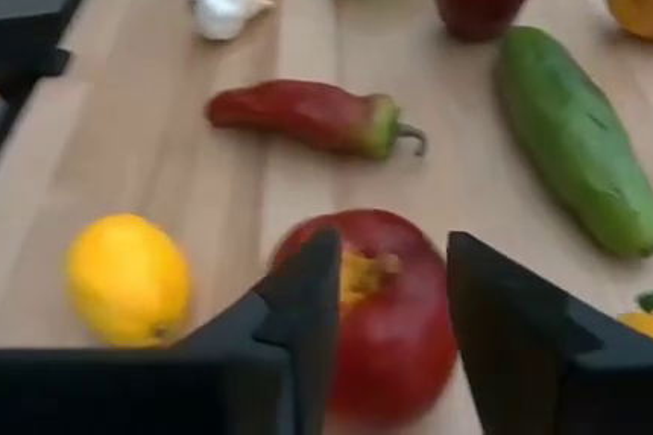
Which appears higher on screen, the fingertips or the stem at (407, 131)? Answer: the stem at (407, 131)
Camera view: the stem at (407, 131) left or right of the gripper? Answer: right
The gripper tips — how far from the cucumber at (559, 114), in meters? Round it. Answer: about 0.18 m
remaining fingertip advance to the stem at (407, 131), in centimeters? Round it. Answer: about 17 cm
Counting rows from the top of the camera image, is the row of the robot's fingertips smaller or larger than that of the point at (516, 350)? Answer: smaller
